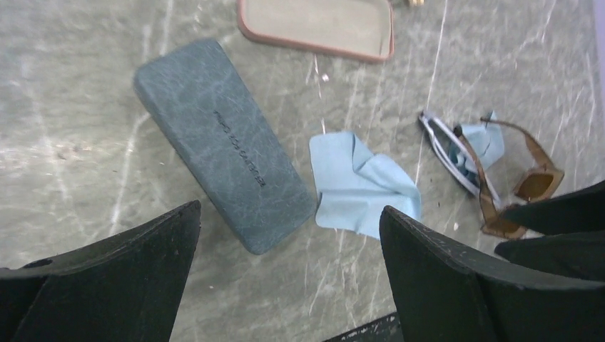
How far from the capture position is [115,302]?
0.08 meters

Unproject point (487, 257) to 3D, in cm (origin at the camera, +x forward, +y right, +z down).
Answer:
(8.5, 5.2, 2.4)

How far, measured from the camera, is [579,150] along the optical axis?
0.52 meters

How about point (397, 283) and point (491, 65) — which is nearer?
point (397, 283)

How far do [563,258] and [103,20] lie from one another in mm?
383

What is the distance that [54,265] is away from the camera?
0.244 feet

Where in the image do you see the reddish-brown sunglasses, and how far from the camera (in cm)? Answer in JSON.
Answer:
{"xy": [531, 184], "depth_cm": 42.6}

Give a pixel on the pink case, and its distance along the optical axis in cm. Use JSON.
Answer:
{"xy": [314, 25], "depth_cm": 30.0}

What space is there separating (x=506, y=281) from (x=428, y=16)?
0.39m

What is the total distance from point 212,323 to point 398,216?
0.660 feet

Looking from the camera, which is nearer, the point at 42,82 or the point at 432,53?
the point at 42,82

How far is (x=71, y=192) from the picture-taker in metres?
0.21

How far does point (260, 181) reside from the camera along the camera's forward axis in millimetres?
237

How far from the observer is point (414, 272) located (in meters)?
0.10

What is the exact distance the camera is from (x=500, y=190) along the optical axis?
1.386 ft

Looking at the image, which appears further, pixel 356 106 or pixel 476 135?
pixel 476 135

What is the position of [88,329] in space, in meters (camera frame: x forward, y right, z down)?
(0.072, -0.050, 0.037)

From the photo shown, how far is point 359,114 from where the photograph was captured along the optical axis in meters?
0.32

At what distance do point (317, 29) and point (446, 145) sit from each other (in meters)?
0.20
